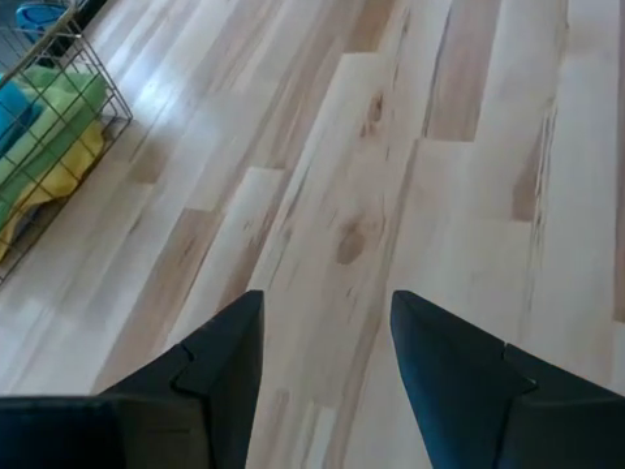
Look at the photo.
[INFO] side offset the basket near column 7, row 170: Left: 10.1 inches.
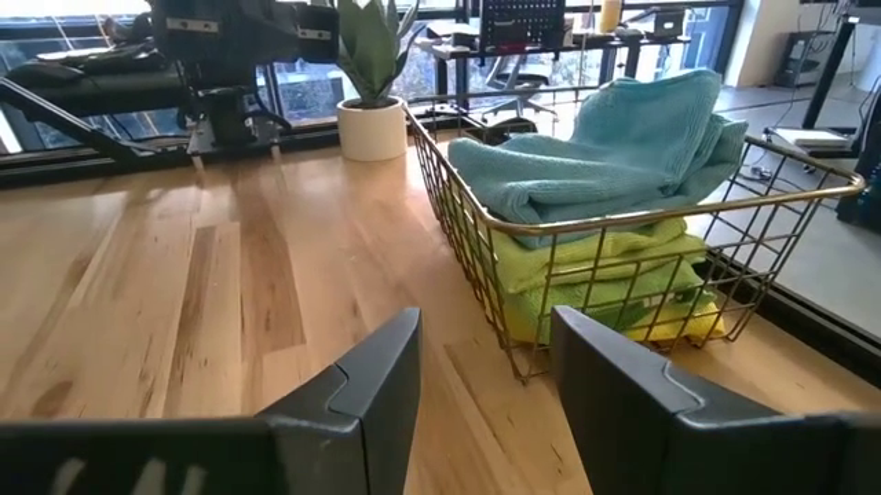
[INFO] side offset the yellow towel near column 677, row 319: Right: 5.3 inches.
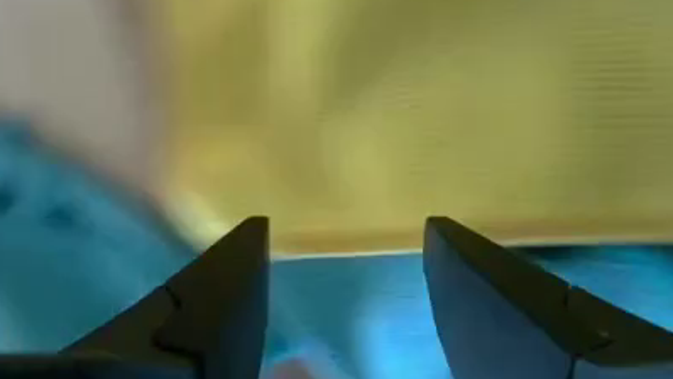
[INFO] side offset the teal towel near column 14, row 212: Left: 5.1 inches.
